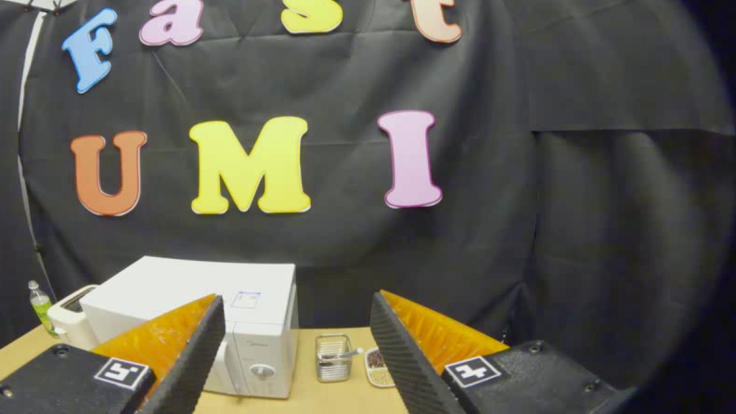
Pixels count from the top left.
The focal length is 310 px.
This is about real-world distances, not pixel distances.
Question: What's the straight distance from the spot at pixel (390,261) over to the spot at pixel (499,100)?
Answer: 67.4 cm

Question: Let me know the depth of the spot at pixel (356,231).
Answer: 87.8 cm

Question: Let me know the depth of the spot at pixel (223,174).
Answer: 79.0 cm

